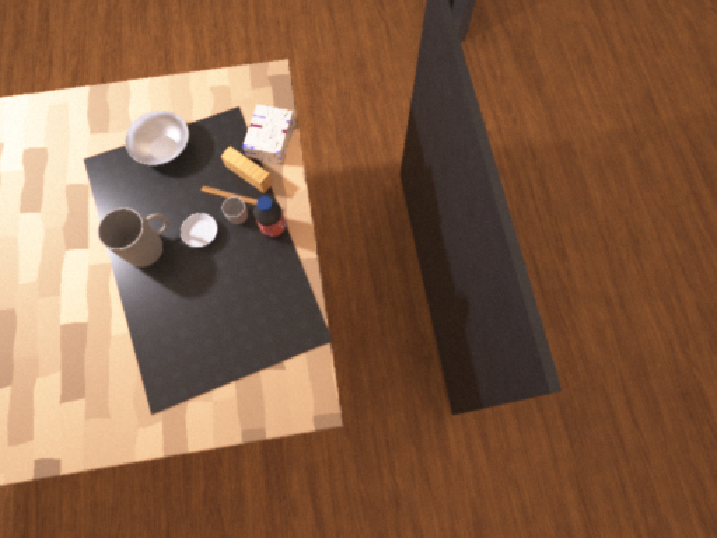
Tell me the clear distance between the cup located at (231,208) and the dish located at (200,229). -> 26 millimetres
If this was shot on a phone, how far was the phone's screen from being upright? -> 71°
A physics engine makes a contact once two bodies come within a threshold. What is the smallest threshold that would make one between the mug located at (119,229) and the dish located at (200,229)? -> 25 millimetres
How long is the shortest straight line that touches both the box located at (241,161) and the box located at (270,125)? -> 16 millimetres
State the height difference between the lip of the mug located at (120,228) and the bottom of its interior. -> 106 millimetres
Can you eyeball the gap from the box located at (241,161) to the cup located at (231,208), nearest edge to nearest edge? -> 53 millimetres
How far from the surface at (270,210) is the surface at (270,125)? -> 250 millimetres
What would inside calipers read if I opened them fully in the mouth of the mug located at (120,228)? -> 86 millimetres
